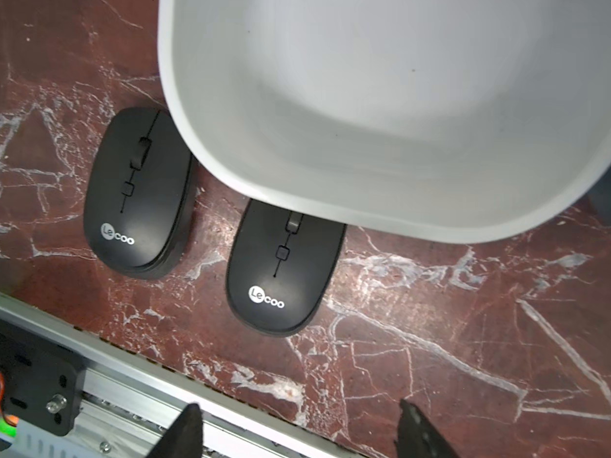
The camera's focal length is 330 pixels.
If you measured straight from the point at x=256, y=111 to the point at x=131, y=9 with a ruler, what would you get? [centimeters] I'd say 9.2cm.
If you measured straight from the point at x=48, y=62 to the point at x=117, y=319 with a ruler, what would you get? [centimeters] I'd say 16.2cm.
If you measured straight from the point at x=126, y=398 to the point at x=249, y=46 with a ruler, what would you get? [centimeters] I'd say 24.9cm.
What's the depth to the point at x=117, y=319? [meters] Somewhere near 0.235m.
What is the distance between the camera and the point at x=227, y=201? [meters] 0.203m from the camera.
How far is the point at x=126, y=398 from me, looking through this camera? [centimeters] It's 24.8cm away.
